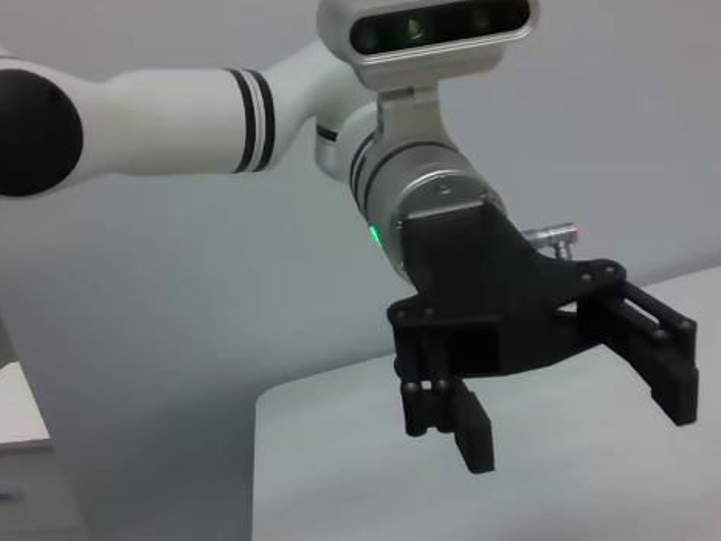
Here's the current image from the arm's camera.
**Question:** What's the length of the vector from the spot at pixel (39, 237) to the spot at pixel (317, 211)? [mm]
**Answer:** around 243 mm

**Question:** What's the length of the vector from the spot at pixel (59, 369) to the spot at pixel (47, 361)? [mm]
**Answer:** around 13 mm

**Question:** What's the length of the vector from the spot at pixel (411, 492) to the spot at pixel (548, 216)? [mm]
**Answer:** around 340 mm

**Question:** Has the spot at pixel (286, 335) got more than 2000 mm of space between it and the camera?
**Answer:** nope

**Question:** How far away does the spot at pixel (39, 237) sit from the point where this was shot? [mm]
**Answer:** around 829 mm

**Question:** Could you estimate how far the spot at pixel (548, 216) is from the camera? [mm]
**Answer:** around 881 mm

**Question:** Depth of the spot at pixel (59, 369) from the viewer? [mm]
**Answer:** around 868 mm

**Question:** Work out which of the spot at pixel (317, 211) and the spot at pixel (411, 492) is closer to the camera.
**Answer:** the spot at pixel (411, 492)

